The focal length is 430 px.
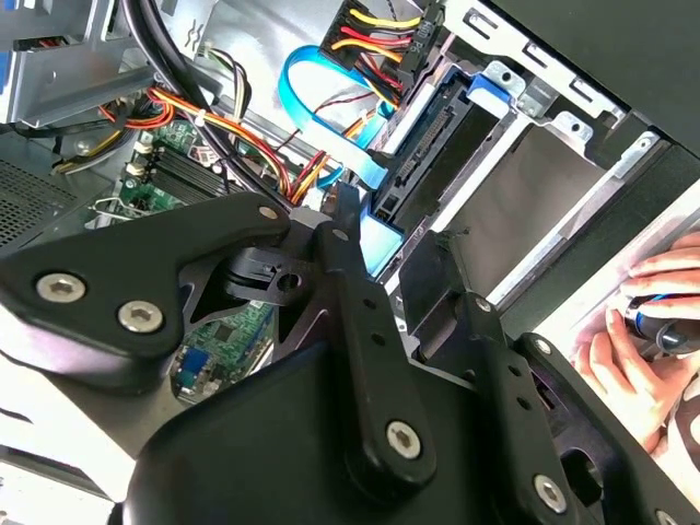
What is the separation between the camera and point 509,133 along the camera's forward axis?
0.180 meters

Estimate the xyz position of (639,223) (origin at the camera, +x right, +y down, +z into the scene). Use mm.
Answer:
(118, -15, 174)

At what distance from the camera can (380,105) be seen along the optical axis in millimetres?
239

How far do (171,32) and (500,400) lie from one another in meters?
0.271

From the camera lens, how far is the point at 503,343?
0.108 meters

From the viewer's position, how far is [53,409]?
6.3 cm

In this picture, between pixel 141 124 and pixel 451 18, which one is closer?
pixel 451 18

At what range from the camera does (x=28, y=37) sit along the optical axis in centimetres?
17.0

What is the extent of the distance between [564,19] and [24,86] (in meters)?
0.214

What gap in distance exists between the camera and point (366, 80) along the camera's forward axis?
0.208 meters

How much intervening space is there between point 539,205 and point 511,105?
90mm

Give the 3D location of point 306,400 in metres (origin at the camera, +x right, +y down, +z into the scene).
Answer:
(-0.007, 0.023, 0.070)

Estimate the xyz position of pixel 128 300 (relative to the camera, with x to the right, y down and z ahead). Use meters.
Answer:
(-0.034, 0.006, 0.067)

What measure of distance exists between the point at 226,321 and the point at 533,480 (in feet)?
1.256

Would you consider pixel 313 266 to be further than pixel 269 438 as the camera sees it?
Yes

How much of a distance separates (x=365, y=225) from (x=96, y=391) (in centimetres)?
15.0

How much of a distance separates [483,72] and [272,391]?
14.7cm

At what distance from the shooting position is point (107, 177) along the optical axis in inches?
14.27

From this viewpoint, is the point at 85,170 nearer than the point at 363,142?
No

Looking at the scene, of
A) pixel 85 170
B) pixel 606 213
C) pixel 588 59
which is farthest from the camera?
pixel 85 170

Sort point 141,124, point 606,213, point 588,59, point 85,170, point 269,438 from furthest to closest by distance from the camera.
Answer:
1. point 85,170
2. point 141,124
3. point 606,213
4. point 588,59
5. point 269,438

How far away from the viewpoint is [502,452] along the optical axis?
0.073 meters

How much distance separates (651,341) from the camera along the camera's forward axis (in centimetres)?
39.1
